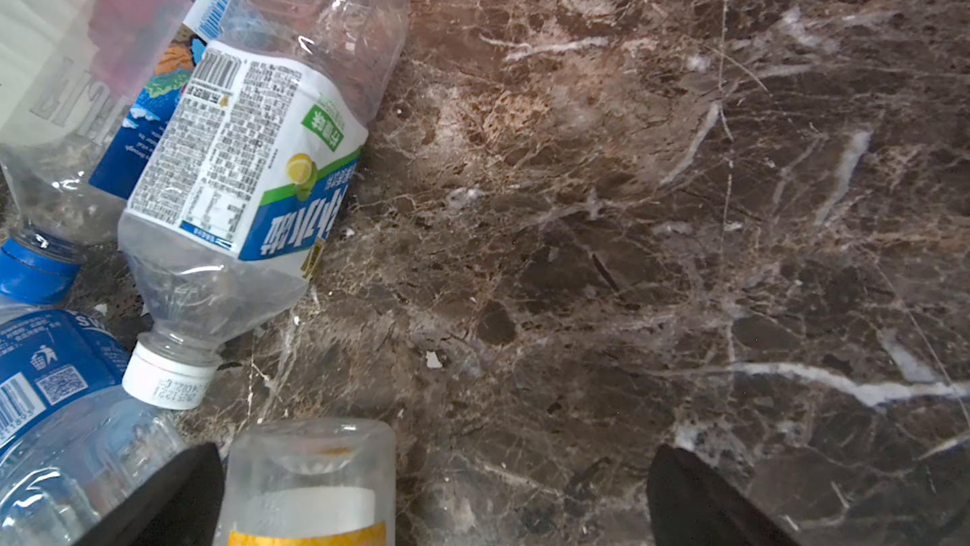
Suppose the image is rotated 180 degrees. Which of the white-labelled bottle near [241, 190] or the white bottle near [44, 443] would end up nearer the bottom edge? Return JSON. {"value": "the white-labelled bottle"}
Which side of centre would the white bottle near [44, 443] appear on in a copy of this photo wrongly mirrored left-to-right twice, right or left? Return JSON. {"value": "left"}
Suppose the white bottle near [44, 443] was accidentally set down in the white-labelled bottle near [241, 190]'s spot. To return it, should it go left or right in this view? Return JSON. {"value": "left"}
